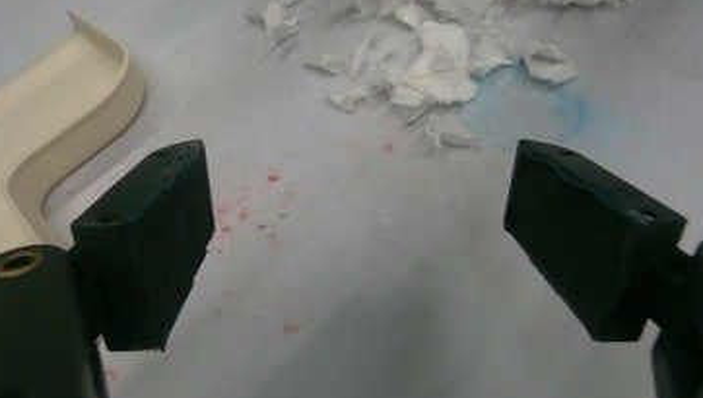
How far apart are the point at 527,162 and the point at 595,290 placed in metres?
0.03

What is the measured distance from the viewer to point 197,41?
21.7 cm

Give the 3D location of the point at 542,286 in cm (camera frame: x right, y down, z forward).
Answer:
(5.5, 2.5, 12.4)

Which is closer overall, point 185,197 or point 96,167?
point 185,197

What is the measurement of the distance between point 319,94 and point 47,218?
4.82 inches

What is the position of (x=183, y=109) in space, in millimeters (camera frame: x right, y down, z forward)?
(-77, -41, 190)

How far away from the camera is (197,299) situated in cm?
13.7

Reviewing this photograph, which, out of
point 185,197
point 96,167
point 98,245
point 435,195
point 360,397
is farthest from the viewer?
point 96,167

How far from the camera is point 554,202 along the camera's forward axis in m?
0.09

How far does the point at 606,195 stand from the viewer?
0.08 meters

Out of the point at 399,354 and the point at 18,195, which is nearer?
the point at 399,354

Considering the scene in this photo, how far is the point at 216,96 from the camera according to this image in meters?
0.19

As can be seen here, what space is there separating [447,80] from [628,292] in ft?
0.36

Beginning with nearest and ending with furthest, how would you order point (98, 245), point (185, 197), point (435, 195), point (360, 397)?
point (98, 245)
point (185, 197)
point (360, 397)
point (435, 195)

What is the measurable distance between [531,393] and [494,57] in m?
0.13

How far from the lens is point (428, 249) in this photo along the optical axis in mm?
136

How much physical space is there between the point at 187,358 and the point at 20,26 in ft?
0.86

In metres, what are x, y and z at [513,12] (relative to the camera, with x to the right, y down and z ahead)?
(0.073, -0.085, 0.192)

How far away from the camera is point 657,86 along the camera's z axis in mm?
158

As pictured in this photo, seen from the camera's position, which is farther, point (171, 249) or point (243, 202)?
point (243, 202)

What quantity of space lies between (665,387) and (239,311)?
4.22 inches

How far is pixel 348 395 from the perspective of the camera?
0.12m

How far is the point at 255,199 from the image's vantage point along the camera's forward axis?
15.6 cm
